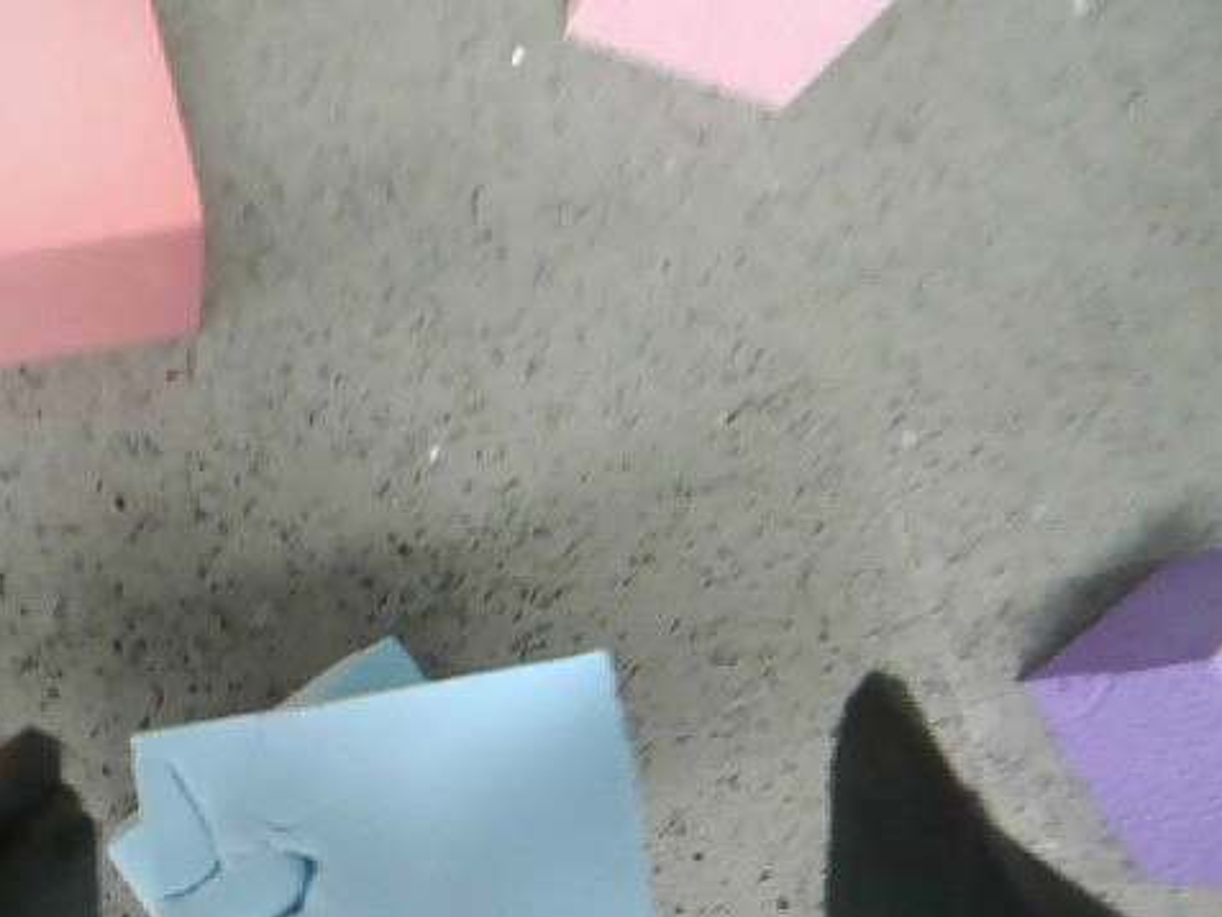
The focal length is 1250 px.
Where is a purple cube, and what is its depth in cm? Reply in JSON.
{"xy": [1177, 705], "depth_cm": 26.6}
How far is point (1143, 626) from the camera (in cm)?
29.4
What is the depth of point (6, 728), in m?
0.253
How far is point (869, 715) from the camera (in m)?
0.107
